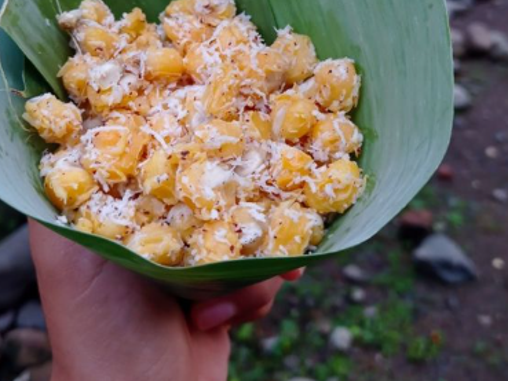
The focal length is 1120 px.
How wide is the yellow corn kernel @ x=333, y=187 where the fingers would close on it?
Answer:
0.6 inches.
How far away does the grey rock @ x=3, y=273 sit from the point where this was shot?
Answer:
20.7 inches.
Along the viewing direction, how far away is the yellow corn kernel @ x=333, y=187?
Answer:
13.3 inches.
